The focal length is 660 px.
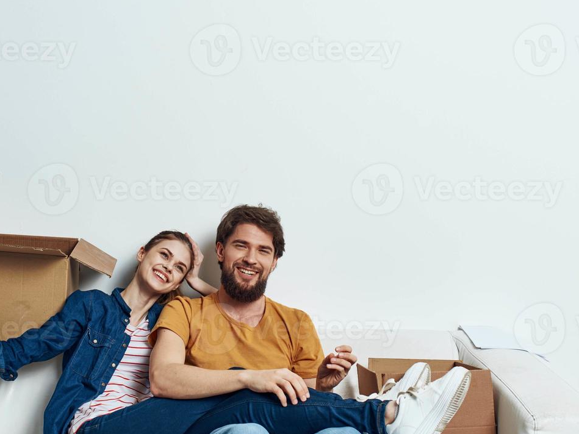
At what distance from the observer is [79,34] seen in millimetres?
2255

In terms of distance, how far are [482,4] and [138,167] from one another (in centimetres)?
134

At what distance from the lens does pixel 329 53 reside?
231 cm

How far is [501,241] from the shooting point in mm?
2375

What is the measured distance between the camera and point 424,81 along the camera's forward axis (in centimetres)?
233

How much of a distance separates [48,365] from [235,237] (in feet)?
2.36

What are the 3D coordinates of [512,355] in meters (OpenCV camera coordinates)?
(0.68, 0.42, 2.07)

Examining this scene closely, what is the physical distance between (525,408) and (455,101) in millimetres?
1085

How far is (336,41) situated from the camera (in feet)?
7.57

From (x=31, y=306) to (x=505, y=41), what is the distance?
1.82 metres

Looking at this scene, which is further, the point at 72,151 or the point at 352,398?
the point at 72,151

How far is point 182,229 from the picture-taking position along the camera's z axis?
230 centimetres

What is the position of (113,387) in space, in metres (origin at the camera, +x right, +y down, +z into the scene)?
(-0.53, 0.51, 1.95)

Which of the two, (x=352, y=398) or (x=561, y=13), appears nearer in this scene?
(x=352, y=398)

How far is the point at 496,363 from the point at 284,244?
0.73m

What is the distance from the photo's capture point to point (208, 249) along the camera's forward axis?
90.4 inches

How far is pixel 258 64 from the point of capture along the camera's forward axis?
90.2 inches

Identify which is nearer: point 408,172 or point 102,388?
point 102,388

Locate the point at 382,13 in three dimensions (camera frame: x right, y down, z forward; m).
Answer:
(0.32, -0.71, 2.32)

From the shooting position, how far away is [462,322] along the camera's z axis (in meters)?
2.38

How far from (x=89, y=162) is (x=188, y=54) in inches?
20.2
